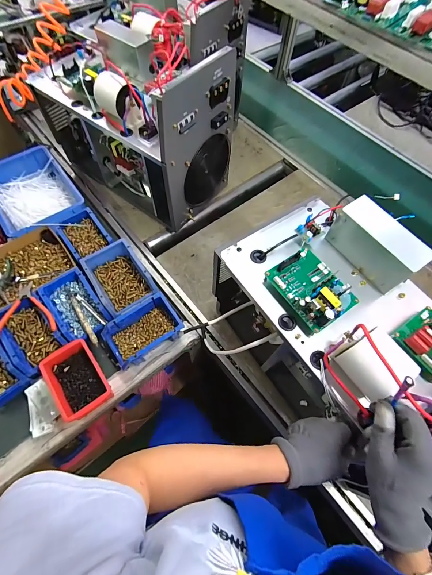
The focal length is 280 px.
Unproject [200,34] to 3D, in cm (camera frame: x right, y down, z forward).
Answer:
(-3.7, -61.1, 67.4)

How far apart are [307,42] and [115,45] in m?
1.309

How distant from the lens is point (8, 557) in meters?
0.168

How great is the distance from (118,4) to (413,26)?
0.850m

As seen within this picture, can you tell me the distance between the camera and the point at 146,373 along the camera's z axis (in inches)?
24.75

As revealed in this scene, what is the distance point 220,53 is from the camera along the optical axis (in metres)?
0.569

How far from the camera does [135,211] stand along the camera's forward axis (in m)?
0.870

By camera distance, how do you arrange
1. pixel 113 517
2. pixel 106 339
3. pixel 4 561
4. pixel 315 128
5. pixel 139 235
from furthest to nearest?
pixel 315 128
pixel 139 235
pixel 106 339
pixel 113 517
pixel 4 561

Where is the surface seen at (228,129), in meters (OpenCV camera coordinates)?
(0.032, -0.415, 0.731)

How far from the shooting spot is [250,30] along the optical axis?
1.313 m

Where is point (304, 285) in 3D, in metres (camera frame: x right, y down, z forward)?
(0.149, -0.004, 0.468)

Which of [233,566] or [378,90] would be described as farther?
[378,90]

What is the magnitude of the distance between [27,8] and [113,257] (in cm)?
91.4

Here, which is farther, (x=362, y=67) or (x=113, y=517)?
(x=362, y=67)

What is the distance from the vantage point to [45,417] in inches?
22.45

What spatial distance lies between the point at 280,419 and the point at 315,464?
0.270m

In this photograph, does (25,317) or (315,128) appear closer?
(25,317)

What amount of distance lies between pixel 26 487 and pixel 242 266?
1.333 ft

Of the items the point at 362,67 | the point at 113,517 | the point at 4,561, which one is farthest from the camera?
the point at 362,67

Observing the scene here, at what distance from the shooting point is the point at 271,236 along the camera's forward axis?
0.530 meters

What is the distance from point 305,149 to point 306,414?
0.886m

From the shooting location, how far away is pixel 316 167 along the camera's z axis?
3.329 feet

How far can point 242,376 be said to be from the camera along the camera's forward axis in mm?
670
